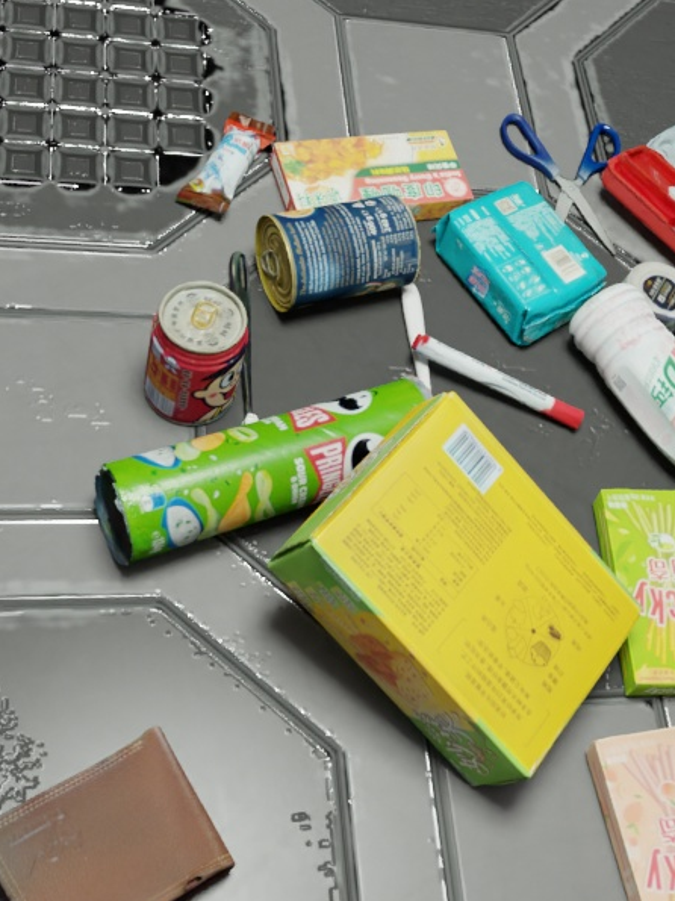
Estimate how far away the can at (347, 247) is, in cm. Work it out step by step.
Opposite edges: (256, 269), (419, 241)
Actual size across the view ≈ 12.9 cm
Size in pixels = √((419 - 256)² + (269 - 241)²) = 165 px
Focal length ≈ 1390 px
Distance from the camera = focal length · actual size / size in pixels = 1390 · 12.9 / 165 = 108.7 cm
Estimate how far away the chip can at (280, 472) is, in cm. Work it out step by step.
Opposite edges: (94, 509), (426, 399)
Actual size across the view ≈ 24.2 cm
Size in pixels = √((426 - 94)² + (509 - 399)²) = 350 px
Distance from the camera = focal length · actual size / size in pixels = 1390 · 24.2 / 350 = 96.1 cm
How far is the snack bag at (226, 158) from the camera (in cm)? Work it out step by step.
Opposite edges: (256, 120), (198, 210)
Actual size across the view ≈ 8.8 cm
Size in pixels = √((256 - 198)² + (210 - 120)²) = 107 px
Distance from the camera = focal length · actual size / size in pixels = 1390 · 8.8 / 107 = 114.3 cm
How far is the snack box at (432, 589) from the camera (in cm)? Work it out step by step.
Opposite edges: (350, 476), (574, 715)
Actual size across the view ≈ 21.5 cm
Size in pixels = √((574 - 350)² + (715 - 476)²) = 328 px
Distance from the camera = focal length · actual size / size in pixels = 1390 · 21.5 / 328 = 91.1 cm
